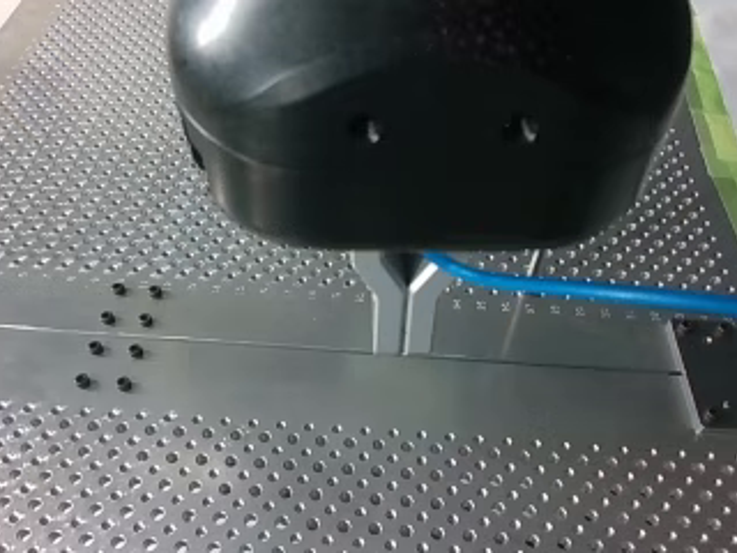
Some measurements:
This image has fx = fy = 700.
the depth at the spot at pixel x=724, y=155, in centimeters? 72.2 cm or so.
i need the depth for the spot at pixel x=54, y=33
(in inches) It's 32.7 in away.
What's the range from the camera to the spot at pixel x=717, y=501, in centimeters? About 46.7 cm from the camera.
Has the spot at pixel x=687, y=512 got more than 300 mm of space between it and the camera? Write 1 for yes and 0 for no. 1
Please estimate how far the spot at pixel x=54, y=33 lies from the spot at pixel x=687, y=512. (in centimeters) About 81.8 cm.
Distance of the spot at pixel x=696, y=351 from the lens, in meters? It's about 0.547 m away.
